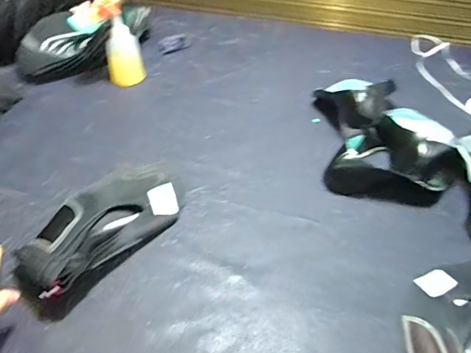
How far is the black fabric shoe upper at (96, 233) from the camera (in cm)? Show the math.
Endpoints: (16, 275), (171, 178)
Real size ~ 25.4 cm
Size in pixels = sqrt((171 - 16)**2 + (275 - 178)**2) = 183 px
Focal length ~ 410 px
Distance = focal length * real size / size in pixels = 410 * 25.4 / 183 = 56.9 cm
